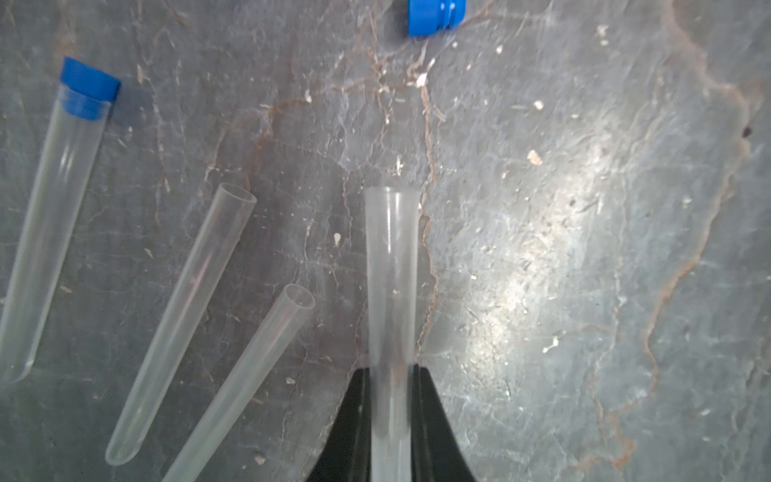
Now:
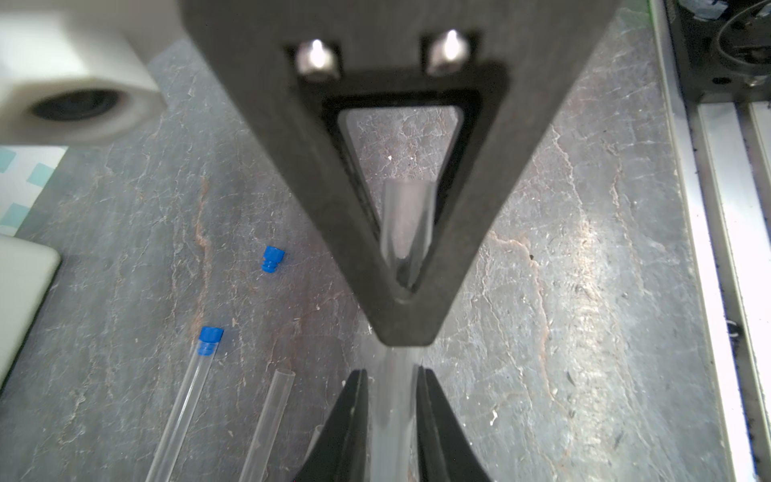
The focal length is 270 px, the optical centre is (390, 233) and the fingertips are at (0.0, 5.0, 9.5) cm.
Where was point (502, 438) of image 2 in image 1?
[552, 370]
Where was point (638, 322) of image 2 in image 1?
out of view
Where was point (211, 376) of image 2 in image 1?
[106, 159]
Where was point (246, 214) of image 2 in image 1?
out of view
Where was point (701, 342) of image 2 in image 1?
out of view
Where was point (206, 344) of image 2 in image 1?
[80, 98]
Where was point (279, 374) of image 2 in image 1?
[226, 194]
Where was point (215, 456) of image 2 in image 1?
[126, 275]
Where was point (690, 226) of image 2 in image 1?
out of view
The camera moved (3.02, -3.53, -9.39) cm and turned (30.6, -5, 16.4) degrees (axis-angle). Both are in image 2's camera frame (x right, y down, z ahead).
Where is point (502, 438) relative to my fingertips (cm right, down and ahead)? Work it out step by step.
Same point in image 1: (552, 370)
Lens distortion: small
With the camera's turn undone = (552, 370) rotated by (-30.6, 5, -16.4) degrees = (779, 566)
Shift in x = 779 - 502 = 277 px
Pixels from centre = 779 - 390 = 389 px
Depth = (focal length * move right - pixels from centre * move ahead) / shift = (270 * 3.02 - 389 * (-9.39)) / 277 = (815.4 - (-3652.71)) / 277 = 4468.11 / 277 = 16.1 cm
Right of the camera ≈ 6.7 cm
Down from the camera ≈ 11.5 cm
From the fingertips = (right, down, depth) - fingertips = (6.7, 11.5, 16.1) - (0.0, 5.0, 9.5) = (6.7, 6.5, 6.6) cm
Between the fingers? no
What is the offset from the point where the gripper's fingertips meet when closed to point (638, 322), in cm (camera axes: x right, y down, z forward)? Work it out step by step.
Same point in image 1: out of view, so can't triangulate
Depth by eye ≈ 17.0 cm
Right of the camera ≈ 15.7 cm
Down from the camera ≈ 5.3 cm
From the fingertips = (right, down, depth) - fingertips = (15.7, 5.3, 17.0) - (0.0, 5.0, 9.5) = (15.7, 0.3, 7.5) cm
Between the fingers? no
